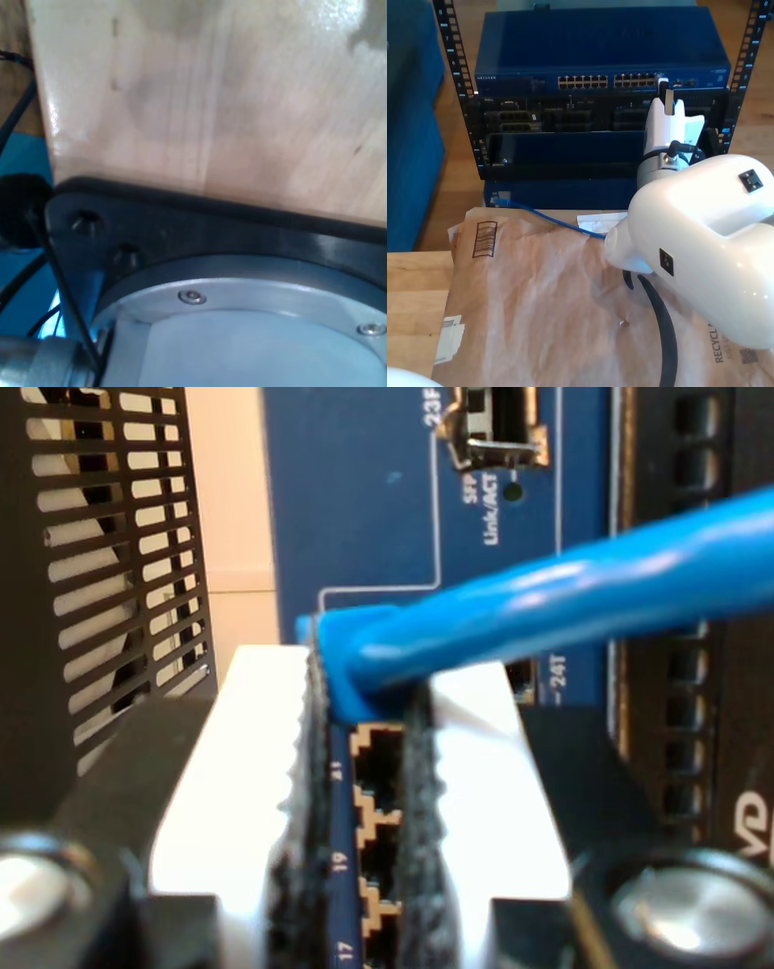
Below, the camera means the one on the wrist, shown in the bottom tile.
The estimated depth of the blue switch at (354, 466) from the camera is 4 inches.
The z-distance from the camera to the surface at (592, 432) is 4 inches.
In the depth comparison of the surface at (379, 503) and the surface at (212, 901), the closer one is the surface at (212, 901).
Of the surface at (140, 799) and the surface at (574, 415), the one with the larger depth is the surface at (574, 415).
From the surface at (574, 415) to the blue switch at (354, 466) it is 1 inch.
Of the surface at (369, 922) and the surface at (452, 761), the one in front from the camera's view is the surface at (452, 761).
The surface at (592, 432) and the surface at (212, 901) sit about 3 inches from each other.
